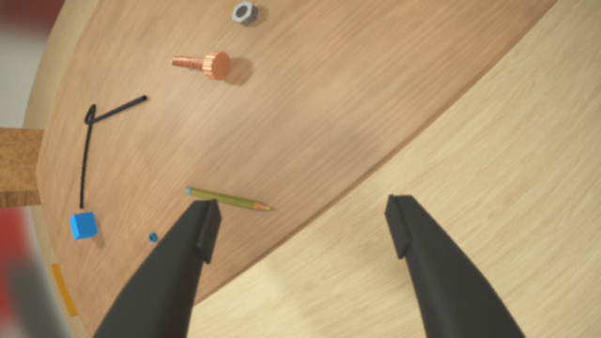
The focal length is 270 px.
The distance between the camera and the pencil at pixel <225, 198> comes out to 20.8 centimeters.
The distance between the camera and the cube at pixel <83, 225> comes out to 30.6 centimeters.
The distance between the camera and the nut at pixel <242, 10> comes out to 20.5 centimeters.
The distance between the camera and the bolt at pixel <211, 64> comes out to 19.3 centimeters.
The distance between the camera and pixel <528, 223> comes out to 63.7 centimeters.
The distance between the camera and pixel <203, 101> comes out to 22.7 centimeters.
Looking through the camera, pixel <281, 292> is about 98.7 centimeters away.
